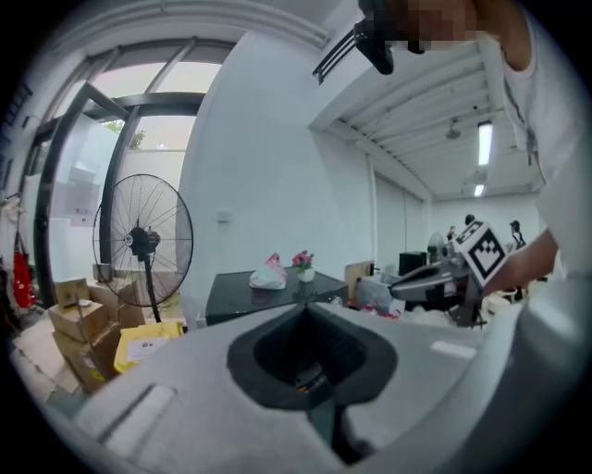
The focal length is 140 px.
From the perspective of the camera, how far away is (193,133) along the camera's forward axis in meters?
0.824

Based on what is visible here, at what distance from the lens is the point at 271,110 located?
3.768 feet

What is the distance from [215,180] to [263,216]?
1.593ft

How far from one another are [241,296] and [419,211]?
5.228 m

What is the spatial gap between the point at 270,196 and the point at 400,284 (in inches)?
45.31

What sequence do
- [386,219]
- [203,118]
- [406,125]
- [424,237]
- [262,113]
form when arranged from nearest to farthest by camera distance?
1. [203,118]
2. [262,113]
3. [406,125]
4. [386,219]
5. [424,237]

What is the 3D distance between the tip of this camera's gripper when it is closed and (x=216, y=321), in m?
0.415

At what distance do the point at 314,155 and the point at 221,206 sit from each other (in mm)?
1103

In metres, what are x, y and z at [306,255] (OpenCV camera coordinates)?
(0.034, 0.097, 0.674)

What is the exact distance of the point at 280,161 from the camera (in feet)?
3.996

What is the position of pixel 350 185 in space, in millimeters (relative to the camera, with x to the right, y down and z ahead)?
(651, -642, 1691)

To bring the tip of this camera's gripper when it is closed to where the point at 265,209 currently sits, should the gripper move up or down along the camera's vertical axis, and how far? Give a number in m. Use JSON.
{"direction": "up", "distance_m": 0.272}

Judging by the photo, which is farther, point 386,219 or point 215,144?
point 386,219

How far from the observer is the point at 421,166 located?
2315mm

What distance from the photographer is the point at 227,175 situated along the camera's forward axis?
1.003 meters

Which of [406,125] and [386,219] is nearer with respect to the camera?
[406,125]

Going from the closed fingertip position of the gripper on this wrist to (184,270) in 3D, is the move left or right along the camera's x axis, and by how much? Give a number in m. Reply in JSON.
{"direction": "left", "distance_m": 0.645}

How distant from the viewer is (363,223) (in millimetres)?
1821

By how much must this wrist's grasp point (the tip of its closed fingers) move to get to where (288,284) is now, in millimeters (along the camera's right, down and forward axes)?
(-63, 181, 526)

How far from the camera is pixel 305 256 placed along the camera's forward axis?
0.662 meters

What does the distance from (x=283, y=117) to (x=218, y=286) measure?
1.639m

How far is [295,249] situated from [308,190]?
608 mm

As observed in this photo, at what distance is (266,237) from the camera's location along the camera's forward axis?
1169mm

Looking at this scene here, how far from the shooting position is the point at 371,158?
192.8 cm

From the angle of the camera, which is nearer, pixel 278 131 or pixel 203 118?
pixel 203 118

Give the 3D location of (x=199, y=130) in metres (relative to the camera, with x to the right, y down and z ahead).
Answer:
(-0.830, -0.864, 0.843)

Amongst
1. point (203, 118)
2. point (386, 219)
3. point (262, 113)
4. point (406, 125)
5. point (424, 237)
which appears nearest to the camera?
point (203, 118)
